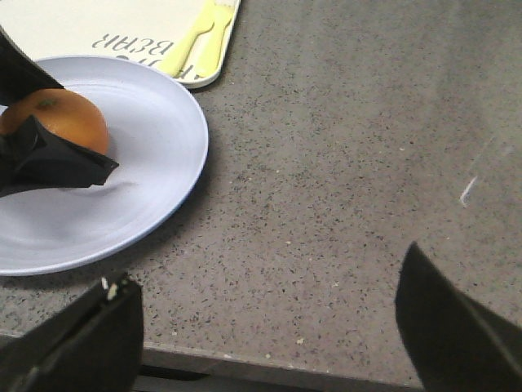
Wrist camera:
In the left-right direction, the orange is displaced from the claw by 14 centimeters left.
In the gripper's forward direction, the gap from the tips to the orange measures 18 centimeters.
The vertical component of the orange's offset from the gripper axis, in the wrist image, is 2 centimeters up.
